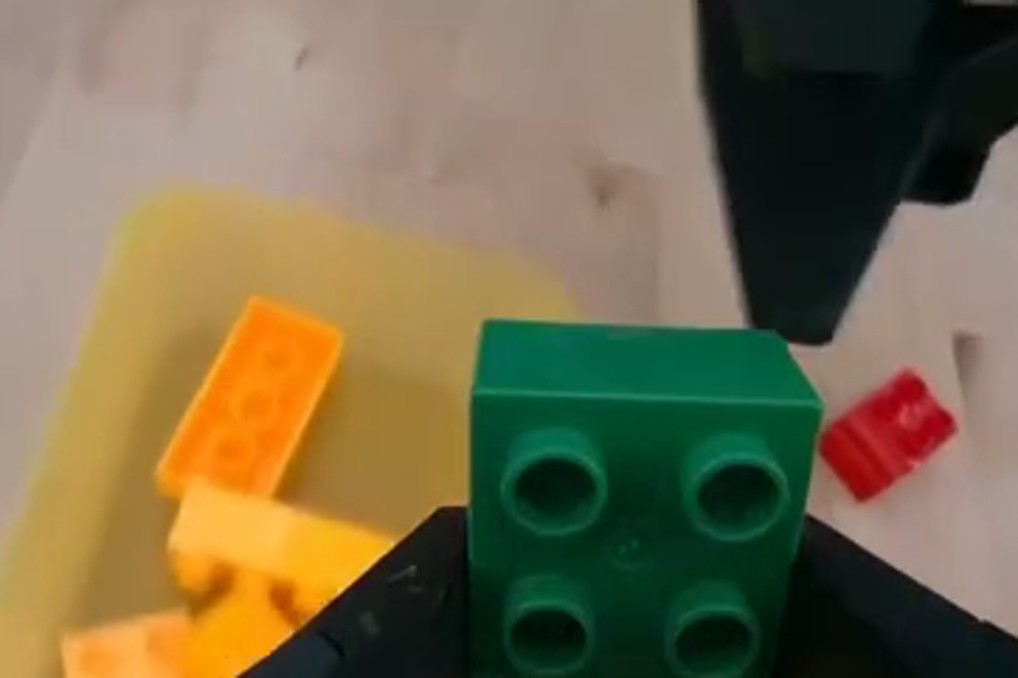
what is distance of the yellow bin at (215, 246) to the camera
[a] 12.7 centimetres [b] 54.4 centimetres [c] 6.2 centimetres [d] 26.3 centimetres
[d]
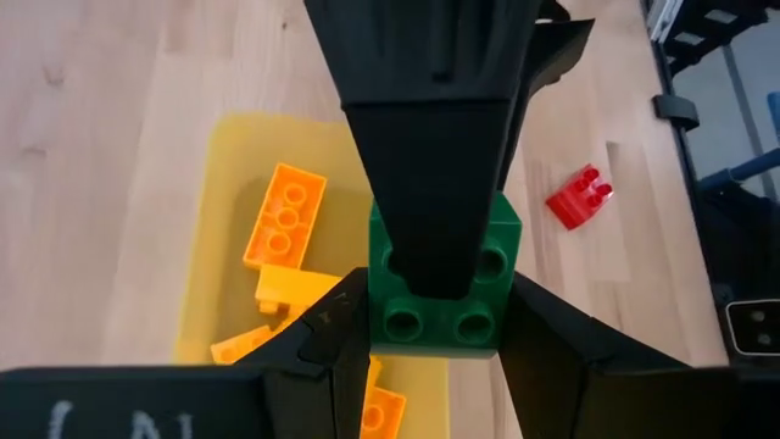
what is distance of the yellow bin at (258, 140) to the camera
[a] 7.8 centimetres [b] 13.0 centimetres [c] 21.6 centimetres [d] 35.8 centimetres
[c]
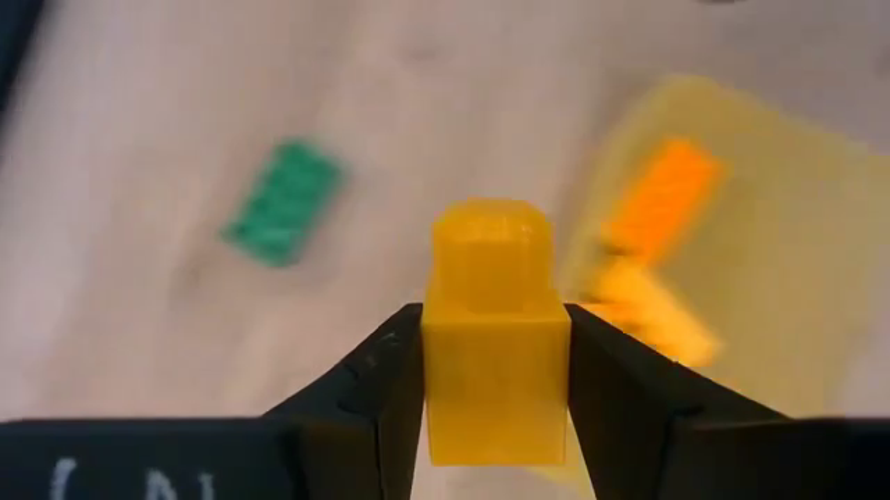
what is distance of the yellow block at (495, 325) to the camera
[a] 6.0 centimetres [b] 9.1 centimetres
[b]
